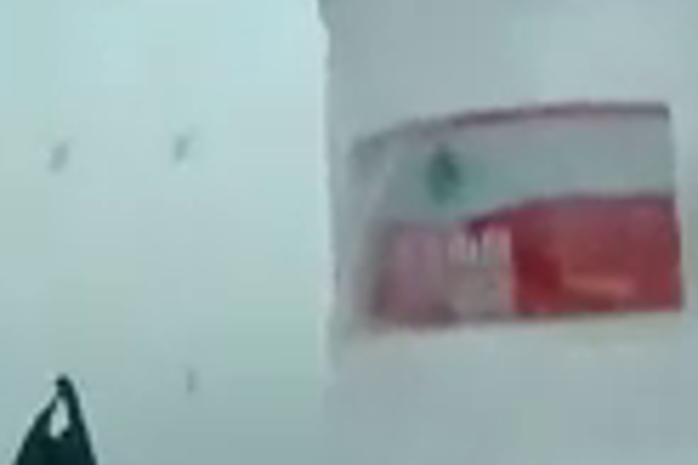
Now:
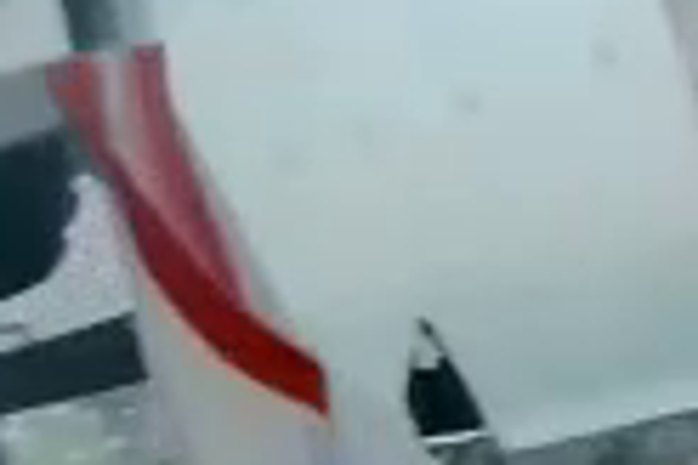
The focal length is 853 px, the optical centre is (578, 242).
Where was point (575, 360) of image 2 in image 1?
out of view
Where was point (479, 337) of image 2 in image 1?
[123, 413]
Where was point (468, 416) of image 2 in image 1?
out of view
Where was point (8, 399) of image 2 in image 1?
out of view
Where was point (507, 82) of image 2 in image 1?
[231, 134]
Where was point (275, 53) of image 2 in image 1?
out of view
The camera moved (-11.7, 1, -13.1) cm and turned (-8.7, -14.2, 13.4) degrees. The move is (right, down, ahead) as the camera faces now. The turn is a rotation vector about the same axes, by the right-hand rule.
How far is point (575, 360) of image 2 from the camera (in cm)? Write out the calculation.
Match in image 1: out of view, so can't triangulate
Depth ≈ 128.9 cm
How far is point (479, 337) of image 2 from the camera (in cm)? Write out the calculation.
Match in image 1: (123, 413)
Lens distortion: too large to triangulate
Depth ≈ 132.8 cm
